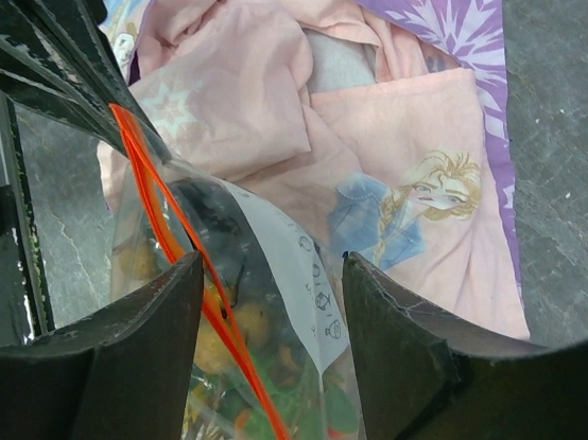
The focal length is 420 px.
* **the surface at (501, 74) compared to the surface at (81, 19), nearer:** The surface at (81, 19).
* **camera range to the surface at (511, 173):** 369 mm.
* **depth order the surface at (336, 19) vs the surface at (62, 341) - farther:** The surface at (336, 19).
